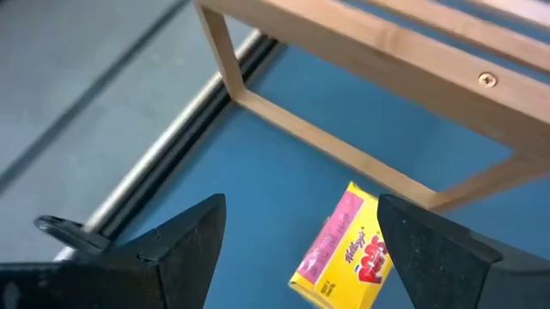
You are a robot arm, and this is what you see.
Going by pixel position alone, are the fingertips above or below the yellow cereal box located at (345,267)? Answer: above
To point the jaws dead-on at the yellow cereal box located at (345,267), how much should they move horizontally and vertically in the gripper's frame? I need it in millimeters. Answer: right 25 / down 47
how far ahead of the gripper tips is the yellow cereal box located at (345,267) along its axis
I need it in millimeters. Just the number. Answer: 19
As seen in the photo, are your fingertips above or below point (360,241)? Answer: above
